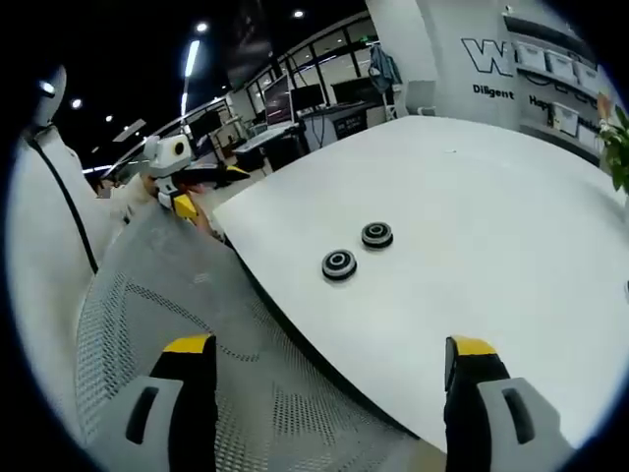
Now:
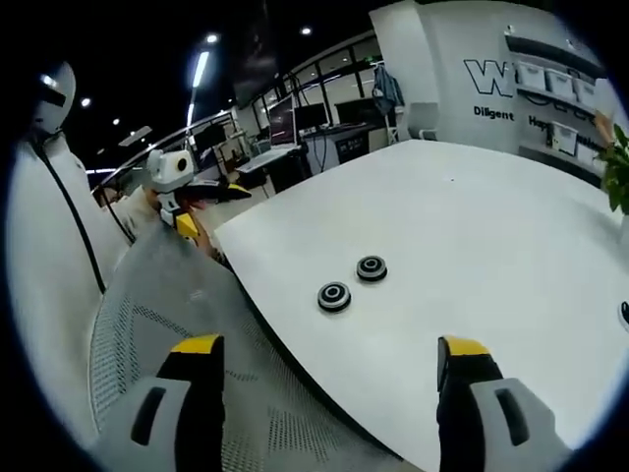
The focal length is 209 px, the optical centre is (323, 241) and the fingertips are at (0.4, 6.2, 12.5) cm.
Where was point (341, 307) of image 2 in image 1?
[346, 275]
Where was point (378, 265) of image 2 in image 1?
[384, 232]
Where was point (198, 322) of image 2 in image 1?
[195, 300]
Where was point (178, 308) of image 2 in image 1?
[176, 286]
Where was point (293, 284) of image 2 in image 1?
[295, 258]
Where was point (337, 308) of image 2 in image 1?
[342, 276]
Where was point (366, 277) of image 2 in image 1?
[371, 244]
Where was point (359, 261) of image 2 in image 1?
[363, 227]
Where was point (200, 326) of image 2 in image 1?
[199, 305]
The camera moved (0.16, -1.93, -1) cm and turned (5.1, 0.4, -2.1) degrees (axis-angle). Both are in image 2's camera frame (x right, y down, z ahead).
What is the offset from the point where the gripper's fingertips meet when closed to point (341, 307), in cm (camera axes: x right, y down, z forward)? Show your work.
Match in image 1: (346, 275)
Lens distortion: too large to triangulate
Depth ≈ 25.8 cm
Right of the camera ≈ 2.3 cm
Down from the camera ≈ 8.5 cm
Offset = (right, down, depth) - fingertips = (2.3, 8.5, 25.8) - (0.4, 6.2, 12.5) = (1.9, 2.3, 13.3) cm
Would closing now pinch that exact spot? no
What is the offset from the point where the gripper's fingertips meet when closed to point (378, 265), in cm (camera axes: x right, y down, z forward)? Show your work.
Match in image 1: (384, 232)
Lens distortion: too large to triangulate
Depth ≈ 28.8 cm
Right of the camera ≈ 7.8 cm
Down from the camera ≈ 3.5 cm
Offset = (right, down, depth) - fingertips = (7.8, 3.5, 28.8) - (0.4, 6.2, 12.5) = (7.4, -2.7, 16.3) cm
Would closing now pinch that exact spot? no
